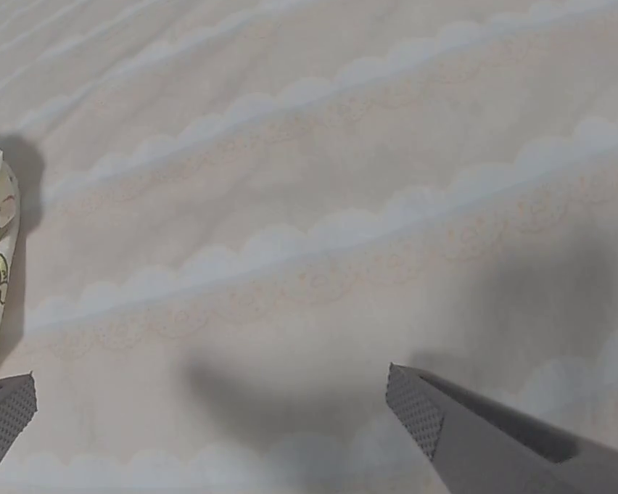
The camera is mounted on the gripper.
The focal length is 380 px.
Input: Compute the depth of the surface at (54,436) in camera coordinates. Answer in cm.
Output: About 13.4 cm.
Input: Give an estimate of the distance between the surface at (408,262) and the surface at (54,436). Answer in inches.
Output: About 6.5 in.
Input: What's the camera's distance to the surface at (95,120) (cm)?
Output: About 19.9 cm.
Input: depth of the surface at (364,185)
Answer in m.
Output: About 0.157 m.
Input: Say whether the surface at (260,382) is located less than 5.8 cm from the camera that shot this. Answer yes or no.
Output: No.
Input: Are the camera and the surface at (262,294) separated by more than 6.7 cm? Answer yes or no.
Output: Yes.
